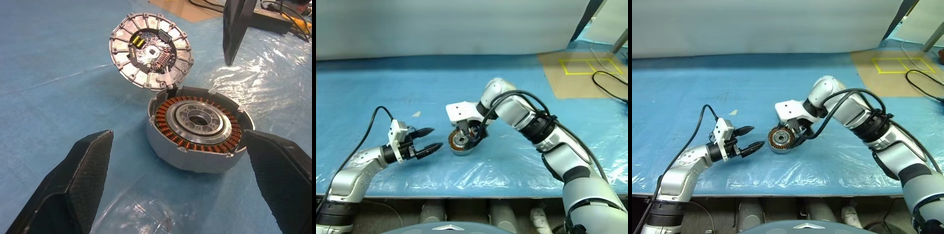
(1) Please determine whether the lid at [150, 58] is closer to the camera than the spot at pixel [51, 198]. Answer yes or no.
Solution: No
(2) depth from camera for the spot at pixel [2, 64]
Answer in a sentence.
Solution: Measured from the camera, the spot at pixel [2, 64] is 22.1 cm away.
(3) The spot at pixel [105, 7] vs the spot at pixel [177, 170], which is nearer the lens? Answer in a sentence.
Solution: Measured from the camera, the closer of the spot at pixel [105, 7] and the spot at pixel [177, 170] is the spot at pixel [177, 170].
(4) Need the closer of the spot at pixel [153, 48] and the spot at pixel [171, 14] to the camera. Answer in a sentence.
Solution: Of the spot at pixel [153, 48] and the spot at pixel [171, 14], the lower depth value goes to the spot at pixel [153, 48].
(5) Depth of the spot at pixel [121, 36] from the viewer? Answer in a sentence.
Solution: Relative to the camera, the spot at pixel [121, 36] sits at a depth of 20.0 cm.
